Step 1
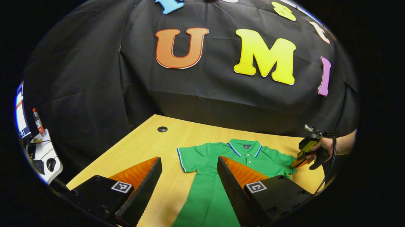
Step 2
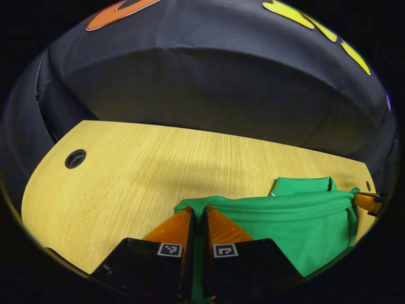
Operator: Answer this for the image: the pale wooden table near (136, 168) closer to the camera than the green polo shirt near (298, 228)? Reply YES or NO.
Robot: NO
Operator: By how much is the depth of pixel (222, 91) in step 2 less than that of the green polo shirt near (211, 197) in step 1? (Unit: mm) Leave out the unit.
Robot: 41
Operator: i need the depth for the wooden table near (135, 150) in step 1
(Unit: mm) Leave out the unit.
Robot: 389
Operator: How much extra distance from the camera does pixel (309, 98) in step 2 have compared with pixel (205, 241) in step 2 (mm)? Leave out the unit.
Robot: 86
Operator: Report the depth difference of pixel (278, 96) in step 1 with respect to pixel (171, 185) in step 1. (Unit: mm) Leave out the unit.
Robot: 234
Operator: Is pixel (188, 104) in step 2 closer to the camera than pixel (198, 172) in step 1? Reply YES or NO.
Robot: YES
